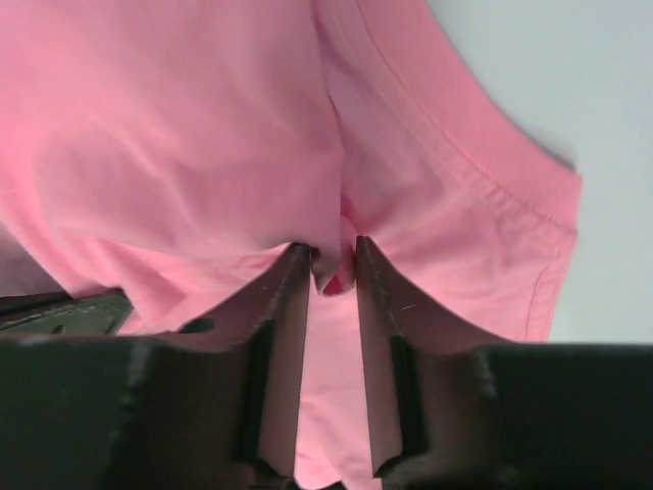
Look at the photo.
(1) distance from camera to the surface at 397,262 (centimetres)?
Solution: Approx. 17.3 cm
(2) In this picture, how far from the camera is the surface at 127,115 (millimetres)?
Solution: Approx. 159 mm
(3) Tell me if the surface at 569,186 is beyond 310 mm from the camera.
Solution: No
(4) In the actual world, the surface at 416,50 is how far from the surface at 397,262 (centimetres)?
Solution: Approx. 8.5 cm
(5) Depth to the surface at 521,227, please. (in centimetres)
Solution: Approx. 15.4 cm
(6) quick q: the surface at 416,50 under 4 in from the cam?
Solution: No
